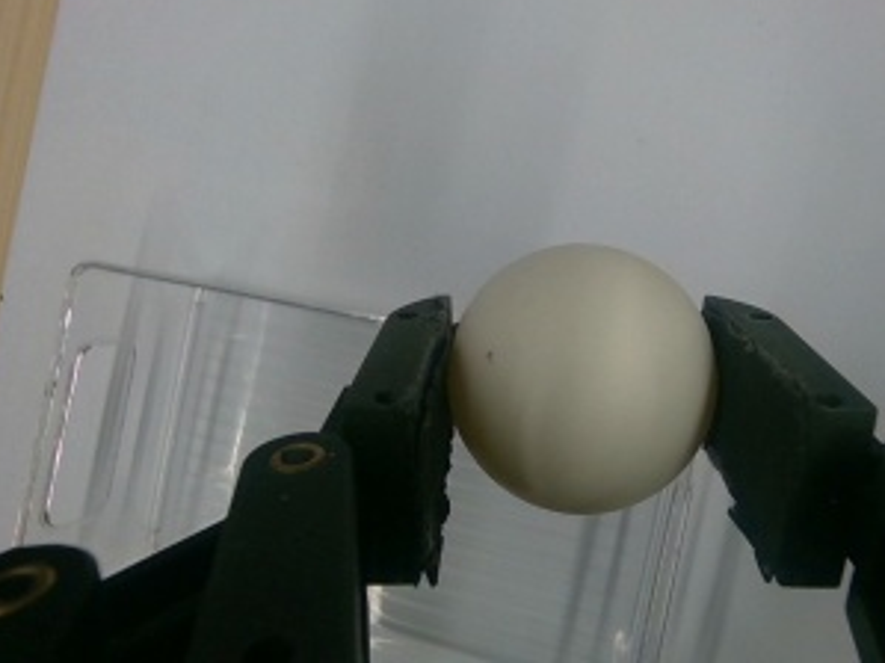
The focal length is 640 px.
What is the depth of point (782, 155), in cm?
28.1
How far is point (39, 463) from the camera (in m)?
0.35
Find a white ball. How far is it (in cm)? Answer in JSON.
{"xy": [584, 374], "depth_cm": 7.1}
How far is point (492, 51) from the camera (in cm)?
30.7
